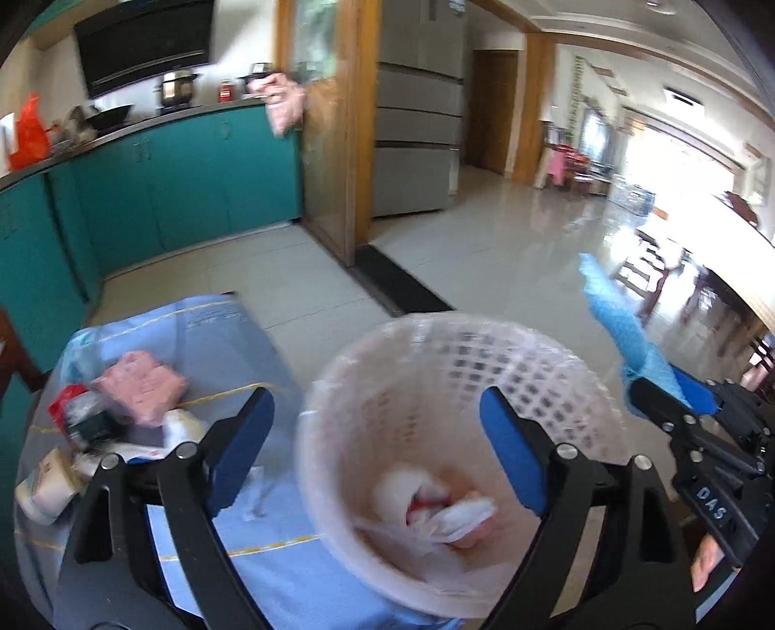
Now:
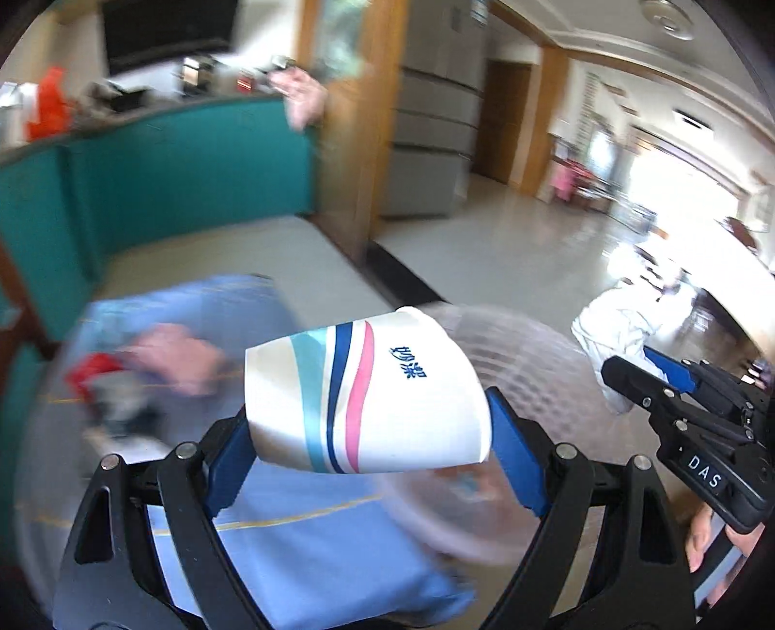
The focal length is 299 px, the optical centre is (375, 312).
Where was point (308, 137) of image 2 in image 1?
[293, 142]
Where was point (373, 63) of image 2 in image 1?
[347, 60]
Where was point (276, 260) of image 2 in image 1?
[268, 270]
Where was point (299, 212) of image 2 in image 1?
[292, 219]
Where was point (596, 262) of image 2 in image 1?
[598, 248]
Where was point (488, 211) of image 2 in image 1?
[483, 202]
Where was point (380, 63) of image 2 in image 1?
[355, 60]
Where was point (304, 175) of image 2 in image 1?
[292, 180]
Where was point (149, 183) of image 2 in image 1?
[137, 202]
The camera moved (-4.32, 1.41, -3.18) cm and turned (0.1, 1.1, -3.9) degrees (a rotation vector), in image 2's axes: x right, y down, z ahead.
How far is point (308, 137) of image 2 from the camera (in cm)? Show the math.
In image 1: (293, 142)
Lens distortion: too large to triangulate
Estimated depth ≈ 143.6 cm
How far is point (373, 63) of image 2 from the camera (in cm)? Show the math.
In image 1: (347, 60)
Lens distortion: too large to triangulate
Estimated depth ≈ 85.0 cm
